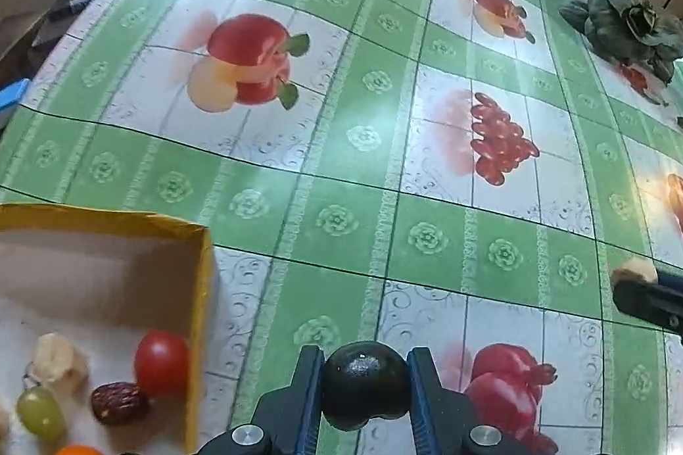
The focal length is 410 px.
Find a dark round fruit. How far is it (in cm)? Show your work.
Pixel: (366, 382)
Endpoints: (366, 341), (366, 422)
Apparent size = 422 − 341 = 81 px
True size ≈ 2.4 cm
Depth = focal length × true size ÷ apparent size = 410 × 2.4 ÷ 81 = 12.1 cm
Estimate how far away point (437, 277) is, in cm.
22.2
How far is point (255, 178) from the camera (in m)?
0.235
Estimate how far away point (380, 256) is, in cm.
22.3
